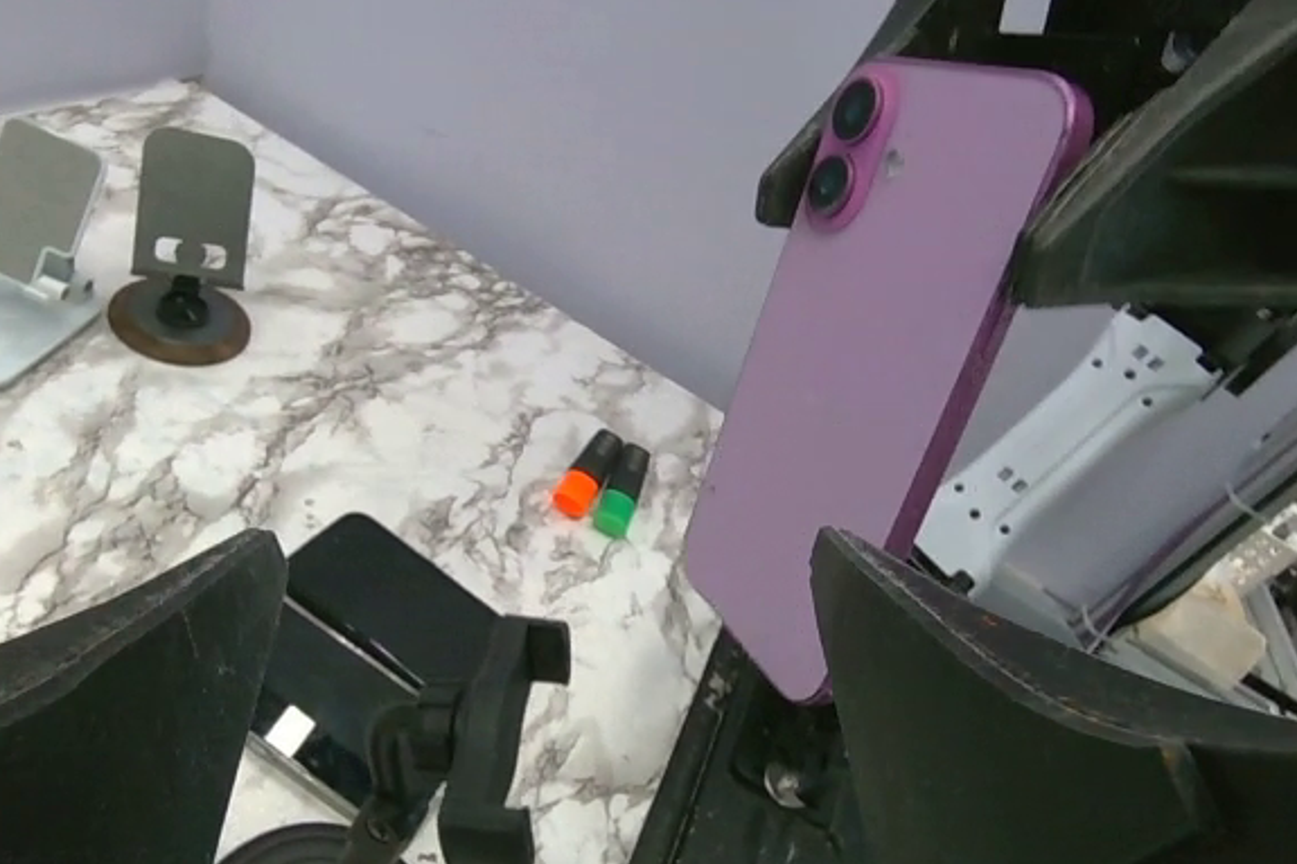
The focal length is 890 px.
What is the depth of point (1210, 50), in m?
0.165
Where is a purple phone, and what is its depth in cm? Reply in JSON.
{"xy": [887, 312], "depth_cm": 19.6}
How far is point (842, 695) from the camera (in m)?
0.131
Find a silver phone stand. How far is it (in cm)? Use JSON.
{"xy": [10, 323], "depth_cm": 55.4}
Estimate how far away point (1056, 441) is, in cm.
51.2
